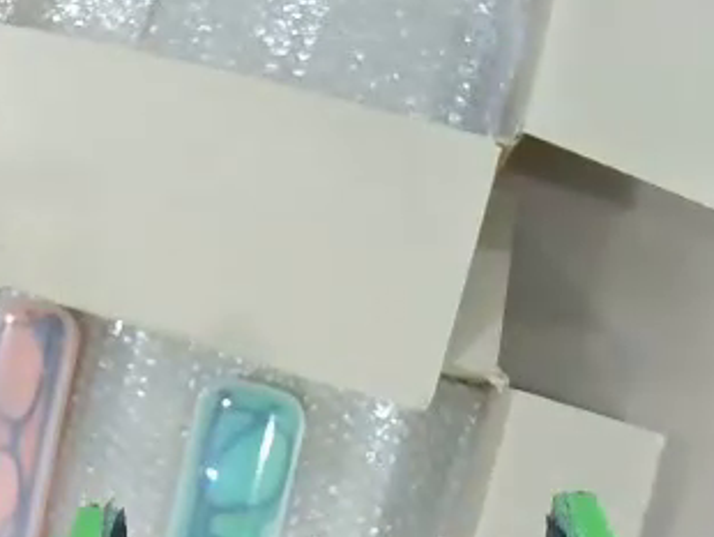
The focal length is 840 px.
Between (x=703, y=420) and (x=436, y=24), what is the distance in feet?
0.932

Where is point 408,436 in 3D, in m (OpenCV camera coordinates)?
(0.030, 0.095, 0.466)

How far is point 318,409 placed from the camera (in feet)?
1.540

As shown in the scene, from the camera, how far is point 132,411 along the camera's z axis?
18.62 inches

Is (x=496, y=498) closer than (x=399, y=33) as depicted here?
Yes

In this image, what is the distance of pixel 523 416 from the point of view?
38.0 centimetres

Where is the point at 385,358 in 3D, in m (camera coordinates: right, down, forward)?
(0.014, 0.043, 0.403)

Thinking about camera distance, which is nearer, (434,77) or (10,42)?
(10,42)

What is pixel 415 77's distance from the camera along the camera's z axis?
1.585 feet

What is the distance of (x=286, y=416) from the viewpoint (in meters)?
0.437

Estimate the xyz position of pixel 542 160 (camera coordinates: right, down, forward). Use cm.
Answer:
(11.0, -6.4, 48.5)

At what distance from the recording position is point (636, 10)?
40.0 centimetres

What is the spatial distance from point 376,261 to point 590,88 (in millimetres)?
132

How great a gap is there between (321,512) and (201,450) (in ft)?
0.264

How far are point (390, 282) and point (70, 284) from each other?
16.1 cm

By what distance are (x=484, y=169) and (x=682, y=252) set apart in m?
0.166

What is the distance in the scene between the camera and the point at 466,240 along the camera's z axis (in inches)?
15.49

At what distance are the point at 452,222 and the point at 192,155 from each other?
13.0 centimetres

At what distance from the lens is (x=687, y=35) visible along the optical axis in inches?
16.29

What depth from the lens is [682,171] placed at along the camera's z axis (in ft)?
1.317

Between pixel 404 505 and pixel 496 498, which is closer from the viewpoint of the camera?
pixel 496 498
